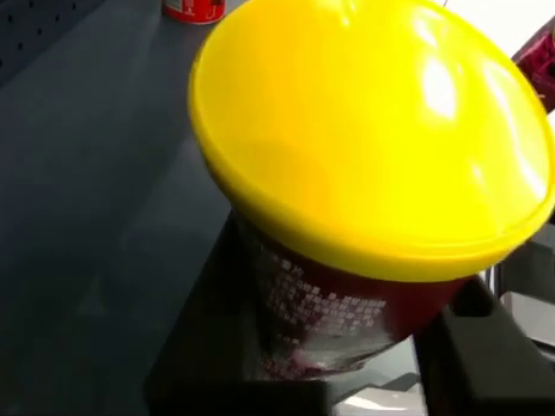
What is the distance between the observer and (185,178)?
310 millimetres

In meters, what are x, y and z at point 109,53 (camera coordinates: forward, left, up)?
(0.388, 0.162, 0.149)

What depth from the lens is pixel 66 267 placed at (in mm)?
258

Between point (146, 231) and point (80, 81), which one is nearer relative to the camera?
point (146, 231)

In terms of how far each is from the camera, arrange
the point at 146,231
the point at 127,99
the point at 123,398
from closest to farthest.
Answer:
1. the point at 123,398
2. the point at 146,231
3. the point at 127,99

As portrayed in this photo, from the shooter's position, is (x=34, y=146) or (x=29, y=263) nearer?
(x=29, y=263)

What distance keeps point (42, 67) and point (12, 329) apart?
0.799 ft

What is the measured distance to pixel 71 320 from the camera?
0.239 meters

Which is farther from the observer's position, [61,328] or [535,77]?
[535,77]

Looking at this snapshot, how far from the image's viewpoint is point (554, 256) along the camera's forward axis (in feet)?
1.485

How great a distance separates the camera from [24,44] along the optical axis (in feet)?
1.166

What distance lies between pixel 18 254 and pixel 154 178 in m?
0.101

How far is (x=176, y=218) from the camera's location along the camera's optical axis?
0.946 feet

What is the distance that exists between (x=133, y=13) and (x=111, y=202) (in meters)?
0.253

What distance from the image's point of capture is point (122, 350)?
0.763 ft

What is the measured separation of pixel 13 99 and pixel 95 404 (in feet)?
0.853

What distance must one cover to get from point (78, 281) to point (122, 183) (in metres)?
0.081

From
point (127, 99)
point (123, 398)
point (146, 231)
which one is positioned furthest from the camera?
point (127, 99)

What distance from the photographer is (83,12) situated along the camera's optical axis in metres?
0.416

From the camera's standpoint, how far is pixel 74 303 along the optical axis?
24.5 centimetres

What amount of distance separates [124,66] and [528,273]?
0.490m

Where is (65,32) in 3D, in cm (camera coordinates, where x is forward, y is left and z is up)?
(39.7, 20.8, 17.2)

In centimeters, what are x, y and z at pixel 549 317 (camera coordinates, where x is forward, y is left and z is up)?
(39.8, -29.2, -11.7)
